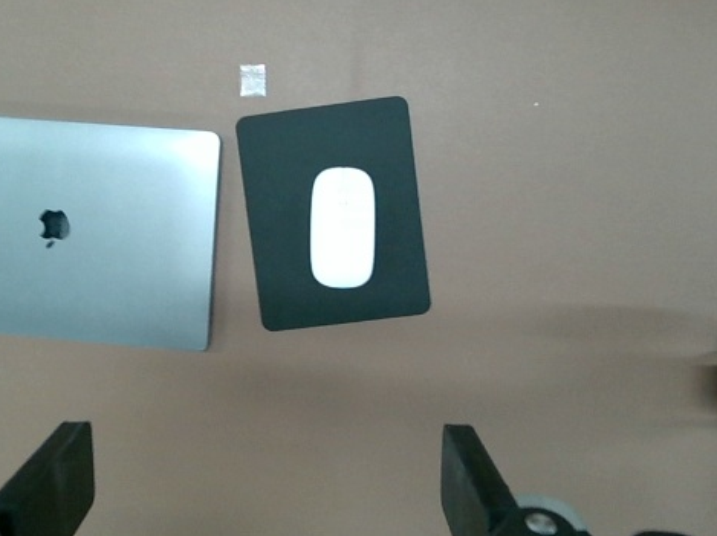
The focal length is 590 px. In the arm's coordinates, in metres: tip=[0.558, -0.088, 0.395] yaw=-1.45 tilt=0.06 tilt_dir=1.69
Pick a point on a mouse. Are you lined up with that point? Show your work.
Mouse: pixel (343, 193)
Going straight down, the gripper lands at: (322, 243)
Offset right in the image ≈ 0.020 m
Offset up in the image ≈ 0.047 m
Image right, in the arm's axes = (cos(yaw), sin(yaw)) = (cos(-1.45), sin(-1.45)) = (0.121, -0.993)
Image up, in the arm's axes = (-sin(yaw), cos(yaw)) = (0.993, 0.121)
Move = offset right × image right + offset up × image up = 0.020 × (0.121, -0.993) + 0.047 × (0.993, 0.121) = (0.049, -0.014) m
New position = tip + move = (0.558, -0.088) + (0.049, -0.014) = (0.607, -0.102) m
Distance to move = √(0.049² + (-0.014)²) = 0.051 m
Lined up (within 0.02 m)? 0.051 ≥ 0.02, so no
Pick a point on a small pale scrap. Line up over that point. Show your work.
Small pale scrap: pixel (251, 74)
Going straight down, the gripper lands at: (322, 243)
Offset right in the image ≈ -0.065 m
Offset up in the image ≈ 0.160 m
Image right, in the arm's axes = (cos(yaw), sin(yaw)) = (cos(-1.45), sin(-1.45)) = (0.121, -0.993)
Image up, in the arm's axes = (-sin(yaw), cos(yaw)) = (0.993, 0.121)
Move = offset right × image right + offset up × image up = -0.065 × (0.121, -0.993) + 0.160 × (0.993, 0.121) = (0.151, 0.084) m
New position = tip + move = (0.558, -0.088) + (0.151, 0.084) = (0.709, -0.004) m
Distance to move = √(0.151² + 0.084²) = 0.173 m
Lined up before moving (within 0.02 m)? 0.173 ≥ 0.02, so no
